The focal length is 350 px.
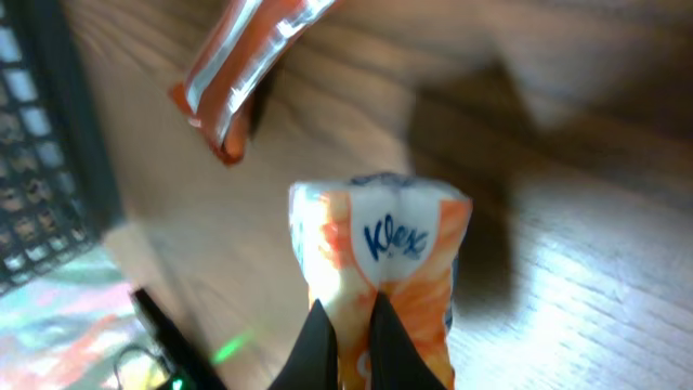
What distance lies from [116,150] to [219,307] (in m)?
0.200

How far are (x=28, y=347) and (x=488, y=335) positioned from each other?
1.131 meters

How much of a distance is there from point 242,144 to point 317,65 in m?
0.056

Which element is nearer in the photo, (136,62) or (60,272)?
(136,62)

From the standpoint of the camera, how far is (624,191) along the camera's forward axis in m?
0.080

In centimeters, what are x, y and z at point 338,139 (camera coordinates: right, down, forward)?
(-0.2, -2.1, 13.7)

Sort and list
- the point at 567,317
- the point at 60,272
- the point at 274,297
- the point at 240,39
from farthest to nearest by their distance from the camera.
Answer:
the point at 60,272, the point at 274,297, the point at 240,39, the point at 567,317

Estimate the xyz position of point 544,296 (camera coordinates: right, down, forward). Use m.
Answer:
(0.059, 0.030, 0.103)

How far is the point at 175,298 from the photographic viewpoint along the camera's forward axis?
43.1cm

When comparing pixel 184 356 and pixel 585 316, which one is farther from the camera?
pixel 184 356

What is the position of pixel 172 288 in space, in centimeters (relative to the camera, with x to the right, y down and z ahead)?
(-20.8, 11.6, 42.7)

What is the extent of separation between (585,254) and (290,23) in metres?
0.112

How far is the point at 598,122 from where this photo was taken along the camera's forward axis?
3.10 inches

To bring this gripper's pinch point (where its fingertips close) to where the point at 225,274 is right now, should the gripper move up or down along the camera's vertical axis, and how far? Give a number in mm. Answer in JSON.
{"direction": "down", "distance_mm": 30}

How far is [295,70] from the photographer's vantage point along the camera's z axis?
0.140 meters

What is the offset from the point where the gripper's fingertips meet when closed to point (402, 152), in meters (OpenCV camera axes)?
(0.020, -0.049, 0.024)

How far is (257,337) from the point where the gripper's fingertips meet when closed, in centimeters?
21.6

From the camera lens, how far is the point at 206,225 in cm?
26.9

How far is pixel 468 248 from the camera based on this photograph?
0.115m

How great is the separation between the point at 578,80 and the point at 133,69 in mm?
280

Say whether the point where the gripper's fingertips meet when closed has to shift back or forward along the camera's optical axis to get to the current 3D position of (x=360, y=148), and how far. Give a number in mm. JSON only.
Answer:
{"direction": "forward", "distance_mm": 36}

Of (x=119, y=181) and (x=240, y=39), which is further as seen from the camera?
(x=119, y=181)

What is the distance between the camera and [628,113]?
7.4 cm

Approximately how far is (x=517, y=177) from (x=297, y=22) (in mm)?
85

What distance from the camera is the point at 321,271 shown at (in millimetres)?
81

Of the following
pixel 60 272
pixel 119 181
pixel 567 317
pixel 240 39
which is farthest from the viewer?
pixel 60 272

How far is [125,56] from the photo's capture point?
0.847 feet
